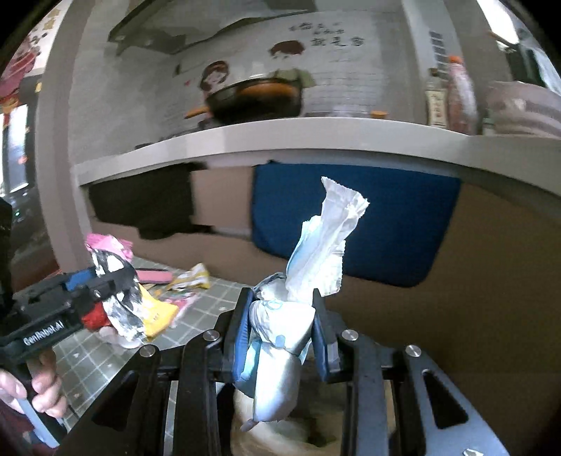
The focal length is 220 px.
The distance separating the pink wrapper seen at x=105, y=244 and point x=355, y=146 is roughly 330 millimetres.
Of the two, point x=431, y=158 and the pink wrapper seen at x=105, y=244, the farther is point x=431, y=158.
Looking at point x=355, y=146 and point x=218, y=244, what sits nearer the lens is point x=355, y=146.
